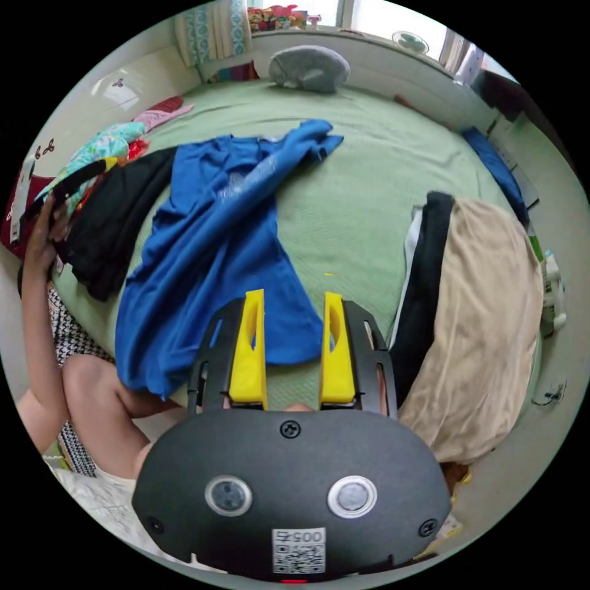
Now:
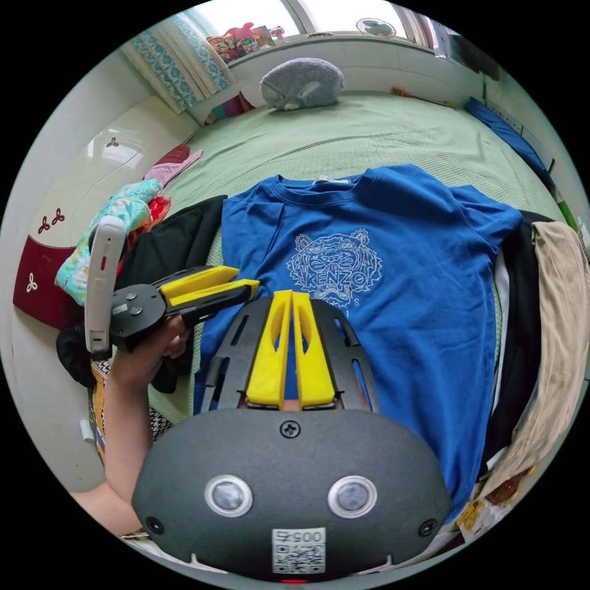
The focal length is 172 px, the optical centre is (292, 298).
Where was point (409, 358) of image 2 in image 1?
[288, 280]
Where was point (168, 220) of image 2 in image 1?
[140, 158]
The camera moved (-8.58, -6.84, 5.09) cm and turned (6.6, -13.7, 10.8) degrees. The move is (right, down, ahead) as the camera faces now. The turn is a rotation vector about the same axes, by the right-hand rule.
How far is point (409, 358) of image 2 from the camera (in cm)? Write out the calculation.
Match in image 1: (288, 280)
Lens distortion: too large to triangulate
Depth by eye ≈ 15.9 cm
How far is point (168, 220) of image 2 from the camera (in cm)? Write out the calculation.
Match in image 1: (140, 158)
Lens distortion: too large to triangulate
Depth by eye ≈ 34.2 cm
